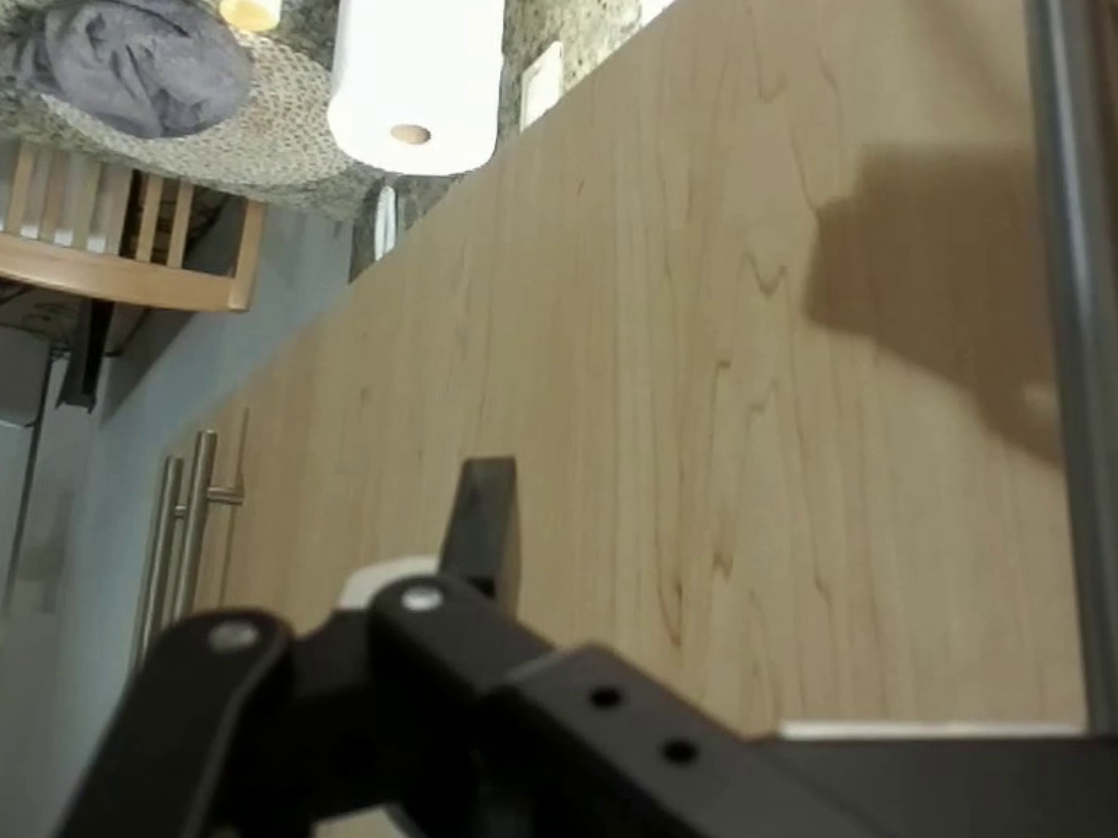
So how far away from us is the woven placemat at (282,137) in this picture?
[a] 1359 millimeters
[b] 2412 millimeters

[a] 1359 millimeters

